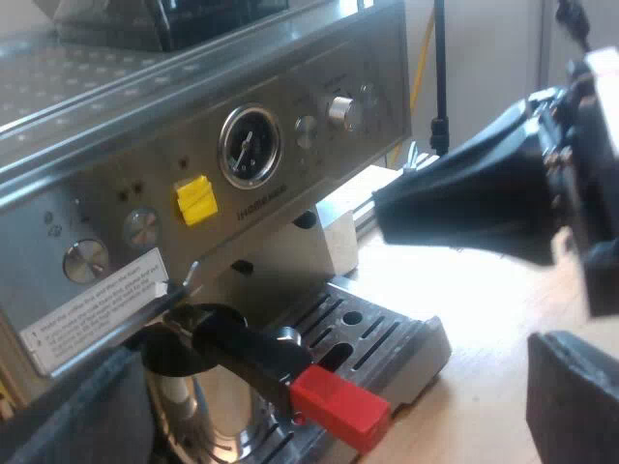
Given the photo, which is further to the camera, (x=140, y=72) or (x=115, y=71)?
(x=115, y=71)

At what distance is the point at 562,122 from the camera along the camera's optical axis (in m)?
0.24

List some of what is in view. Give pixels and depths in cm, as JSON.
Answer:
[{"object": "black stand pole", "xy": [440, 77], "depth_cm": 103.9}, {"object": "metal mug", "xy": [179, 396], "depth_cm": 38.6}, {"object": "espresso machine", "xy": [193, 126], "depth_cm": 27.7}, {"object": "drip tray", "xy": [387, 338], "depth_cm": 49.8}]

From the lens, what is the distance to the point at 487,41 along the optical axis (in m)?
1.56

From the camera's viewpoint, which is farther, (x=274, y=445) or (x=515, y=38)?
(x=515, y=38)

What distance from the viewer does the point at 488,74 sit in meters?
1.60

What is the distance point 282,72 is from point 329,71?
0.122 ft

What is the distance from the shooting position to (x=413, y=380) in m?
0.49

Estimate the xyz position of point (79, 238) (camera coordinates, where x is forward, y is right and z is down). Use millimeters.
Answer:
(248, -100, -4)

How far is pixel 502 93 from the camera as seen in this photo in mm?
1593

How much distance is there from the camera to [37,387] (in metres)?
0.25

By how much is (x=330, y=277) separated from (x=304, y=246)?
0.186ft

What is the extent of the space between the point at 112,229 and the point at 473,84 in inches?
60.78

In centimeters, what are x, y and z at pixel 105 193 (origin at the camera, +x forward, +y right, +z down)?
(25.1, -9.0, -2.3)

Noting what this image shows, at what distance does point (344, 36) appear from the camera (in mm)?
339

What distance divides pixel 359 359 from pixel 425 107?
90.4cm

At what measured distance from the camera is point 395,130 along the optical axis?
40.6 cm
